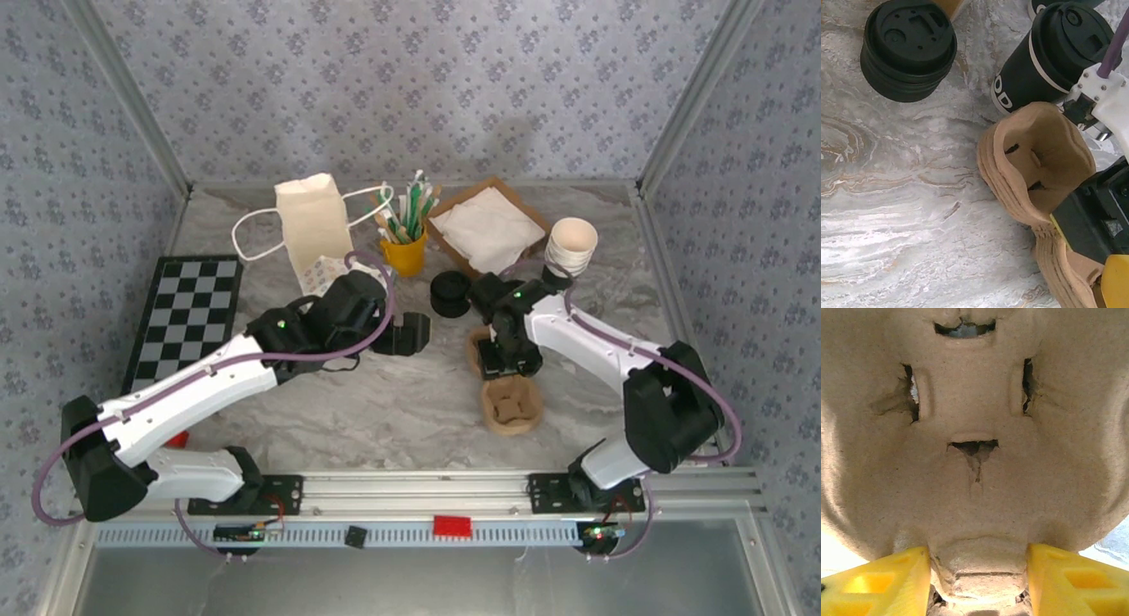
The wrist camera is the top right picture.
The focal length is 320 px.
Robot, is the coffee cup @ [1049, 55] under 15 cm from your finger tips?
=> No.
